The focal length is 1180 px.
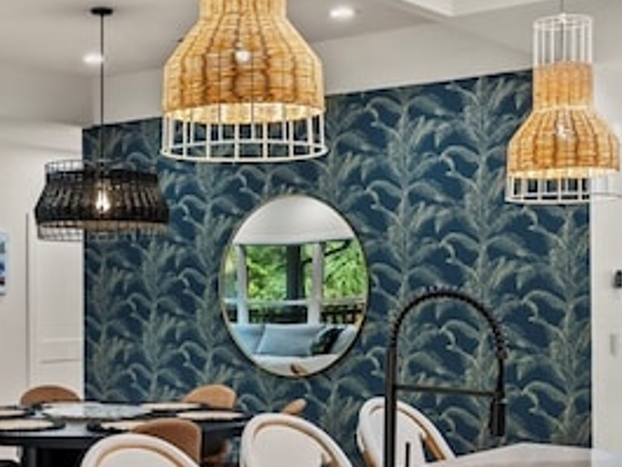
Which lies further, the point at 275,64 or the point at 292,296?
the point at 292,296

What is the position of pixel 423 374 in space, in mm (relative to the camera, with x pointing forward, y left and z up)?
(6364, -598, -757)

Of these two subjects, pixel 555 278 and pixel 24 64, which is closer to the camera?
pixel 555 278

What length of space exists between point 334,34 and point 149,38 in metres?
1.04

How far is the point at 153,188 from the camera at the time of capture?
5.80 m

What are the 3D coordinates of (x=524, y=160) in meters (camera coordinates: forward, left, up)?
(3.45, -0.60, 0.20)

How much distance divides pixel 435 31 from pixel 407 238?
3.65 feet

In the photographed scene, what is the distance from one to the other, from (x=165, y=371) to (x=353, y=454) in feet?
4.82

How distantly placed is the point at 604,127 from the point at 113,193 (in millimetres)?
2796

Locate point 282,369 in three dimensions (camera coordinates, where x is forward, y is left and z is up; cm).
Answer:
(692, 17, -80)

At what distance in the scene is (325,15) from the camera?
6.15 meters

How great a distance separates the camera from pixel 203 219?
736cm

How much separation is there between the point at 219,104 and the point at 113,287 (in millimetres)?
5695

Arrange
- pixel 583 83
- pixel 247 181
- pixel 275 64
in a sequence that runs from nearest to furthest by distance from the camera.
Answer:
pixel 275 64 → pixel 583 83 → pixel 247 181

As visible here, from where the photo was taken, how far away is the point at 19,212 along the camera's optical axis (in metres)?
9.19

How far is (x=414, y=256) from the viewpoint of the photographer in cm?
648

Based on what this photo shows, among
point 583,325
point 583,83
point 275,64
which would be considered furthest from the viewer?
point 583,325

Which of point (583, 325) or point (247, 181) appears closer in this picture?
point (583, 325)

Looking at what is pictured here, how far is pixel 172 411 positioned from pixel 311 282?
4.69 feet

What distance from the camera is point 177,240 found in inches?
294

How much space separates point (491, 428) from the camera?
243cm

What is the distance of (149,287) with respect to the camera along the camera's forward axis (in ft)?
24.9

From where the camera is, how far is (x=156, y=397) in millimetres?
7510
